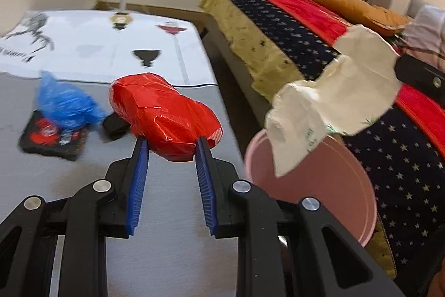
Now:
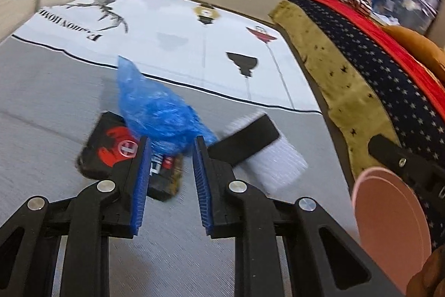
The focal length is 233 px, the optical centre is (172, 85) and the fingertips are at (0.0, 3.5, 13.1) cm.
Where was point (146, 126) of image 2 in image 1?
[54, 112]
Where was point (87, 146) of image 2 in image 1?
[24, 134]
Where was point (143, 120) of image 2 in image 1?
[51, 109]
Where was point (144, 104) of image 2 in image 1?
[53, 98]
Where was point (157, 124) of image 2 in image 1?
[62, 109]
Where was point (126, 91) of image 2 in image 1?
[44, 92]
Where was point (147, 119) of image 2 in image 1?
[55, 107]
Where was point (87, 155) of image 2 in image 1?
[24, 139]
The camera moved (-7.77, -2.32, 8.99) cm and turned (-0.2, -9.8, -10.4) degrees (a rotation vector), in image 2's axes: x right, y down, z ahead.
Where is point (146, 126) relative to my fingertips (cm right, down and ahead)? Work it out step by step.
In image 1: (54, 112)
Lens distortion: too large to triangulate
Depth ≈ 17.7 cm
Right of the camera ≈ -2.1 cm
Down from the camera ≈ 3.2 cm
From the fingertips = (right, down, depth) − fingertips = (-2.1, 3.2, 17.7) − (0.0, 3.5, 13.1) = (-2.1, -0.3, 4.6) cm
Is that point where the fingertips would close? no
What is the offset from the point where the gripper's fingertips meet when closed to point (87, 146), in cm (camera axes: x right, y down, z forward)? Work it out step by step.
In image 1: (24, 134)
Lens distortion: significant, but it mostly cancels in the depth
With the camera's turn undone = (24, 134) rotated by (0.2, 9.8, 10.4) degrees = (69, 107)
Parallax in y = 107 − 146 = -39 px
Pixels from centre = 107 − 85 = 22 px
Depth = (focal length × move down − pixels from centre × move ahead) / parallax = (233 × (-2.32) − 22 × 8.99) / (-39) = (-540.56 − 197.78) / (-39) = -738.34 / (-39) = 18.9 cm
Right of the camera ≈ -7.5 cm
Down from the camera ≈ 5.4 cm
From the fingertips = (right, down, depth) − fingertips = (-7.5, 5.4, 18.9) − (0.0, 3.5, 13.1) = (-7.5, 1.9, 5.8) cm
Is that point where the fingertips would close? no
